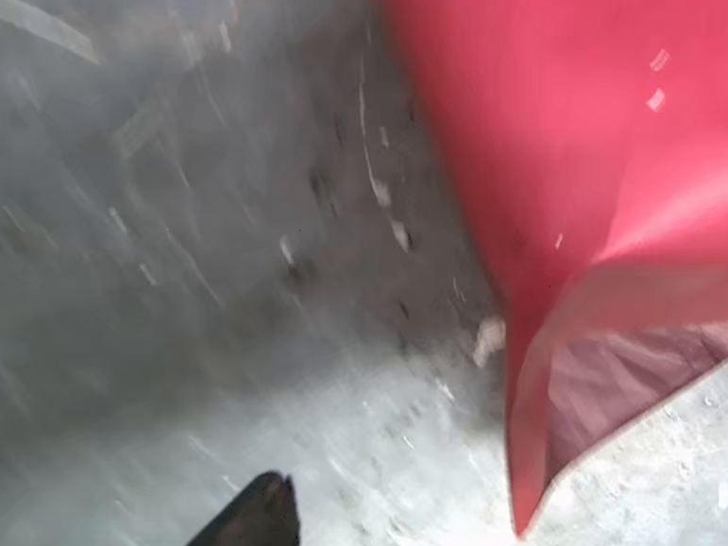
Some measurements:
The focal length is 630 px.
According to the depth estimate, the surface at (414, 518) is 19.1 centimetres from the camera.
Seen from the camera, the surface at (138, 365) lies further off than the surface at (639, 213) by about 8.2 centimetres.
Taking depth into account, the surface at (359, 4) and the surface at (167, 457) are 12.1 centimetres apart.
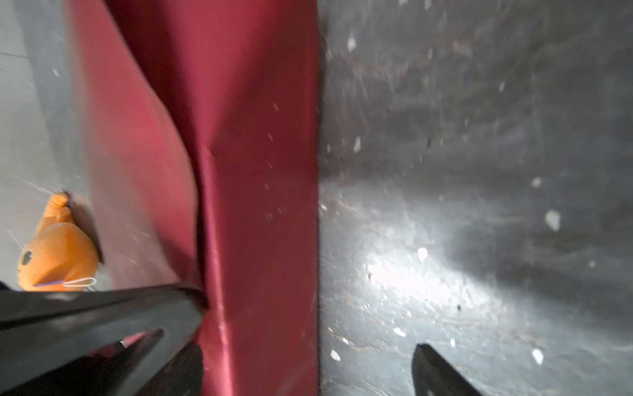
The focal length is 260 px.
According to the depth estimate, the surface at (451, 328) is 12.8 centimetres from the camera.
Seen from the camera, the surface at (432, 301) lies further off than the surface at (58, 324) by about 4.0 centimetres.
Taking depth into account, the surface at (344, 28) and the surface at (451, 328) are 15.0 centimetres apart.
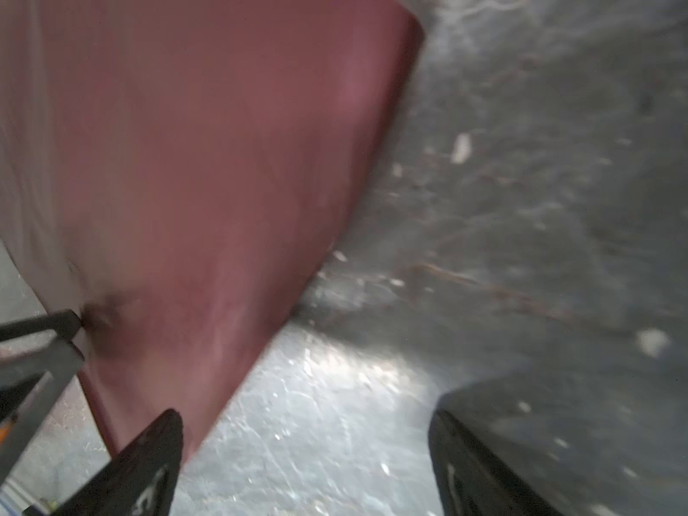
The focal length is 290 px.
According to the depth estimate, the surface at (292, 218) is 10.7 centimetres from the camera.
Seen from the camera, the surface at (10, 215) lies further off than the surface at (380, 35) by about 11.5 centimetres.
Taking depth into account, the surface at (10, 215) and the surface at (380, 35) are 30.4 centimetres apart.
